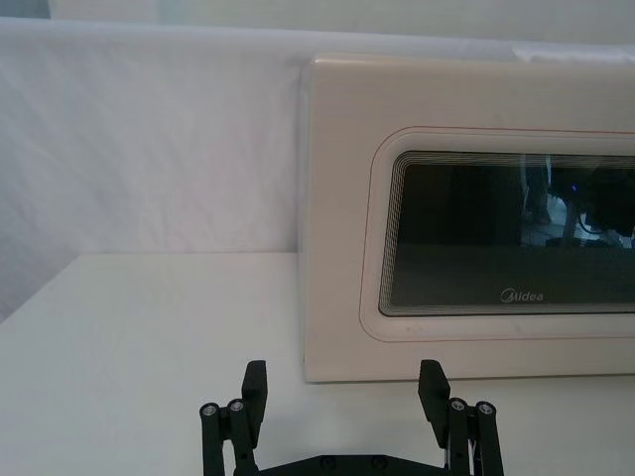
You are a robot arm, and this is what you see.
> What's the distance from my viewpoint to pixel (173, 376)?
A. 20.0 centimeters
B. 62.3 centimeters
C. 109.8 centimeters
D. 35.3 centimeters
D.
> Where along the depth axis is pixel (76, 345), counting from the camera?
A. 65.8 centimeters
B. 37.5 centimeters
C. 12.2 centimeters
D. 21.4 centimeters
B.
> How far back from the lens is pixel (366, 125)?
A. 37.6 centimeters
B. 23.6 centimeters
B.
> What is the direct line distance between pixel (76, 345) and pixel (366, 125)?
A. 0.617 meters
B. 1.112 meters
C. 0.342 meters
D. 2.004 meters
C.
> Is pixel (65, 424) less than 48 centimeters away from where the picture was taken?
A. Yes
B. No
A.
